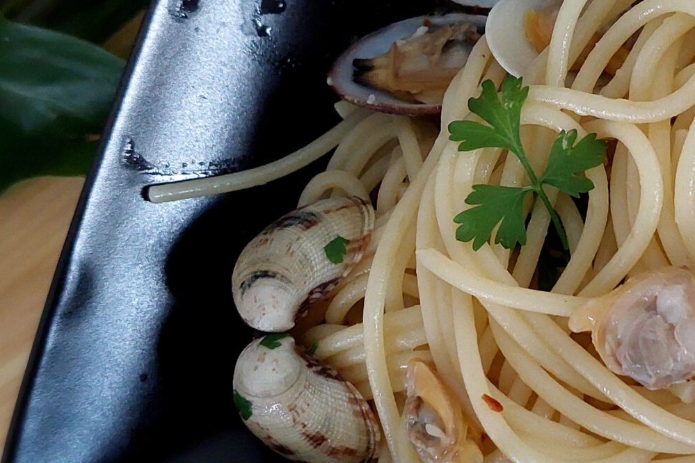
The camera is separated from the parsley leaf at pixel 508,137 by 21 cm.
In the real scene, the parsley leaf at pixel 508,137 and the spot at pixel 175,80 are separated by 5 cm, point to point.
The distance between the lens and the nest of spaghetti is 22 cm.
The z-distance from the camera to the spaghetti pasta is 21 cm.
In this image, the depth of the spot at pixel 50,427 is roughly 22 cm.
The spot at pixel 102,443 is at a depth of 22 cm.
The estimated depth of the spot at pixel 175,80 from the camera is 22 cm.
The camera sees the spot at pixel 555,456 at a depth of 21 cm.
